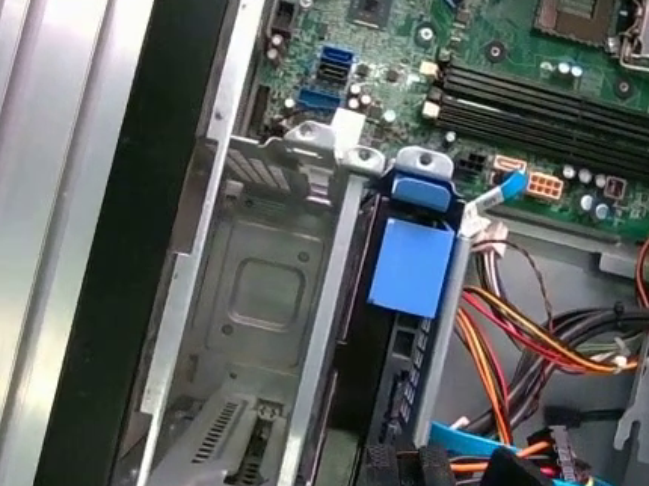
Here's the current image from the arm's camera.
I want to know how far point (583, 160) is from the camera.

Point (583, 160) is at a depth of 316 millimetres.

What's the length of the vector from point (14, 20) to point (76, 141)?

Between point (14, 20) and point (76, 141), the distance is 75 millimetres.

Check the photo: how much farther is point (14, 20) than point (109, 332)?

The depth offset of point (14, 20) relative to point (109, 332) is 181 millimetres.

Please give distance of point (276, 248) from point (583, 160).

The actual distance between point (276, 248) and point (583, 160) is close to 175 millimetres.

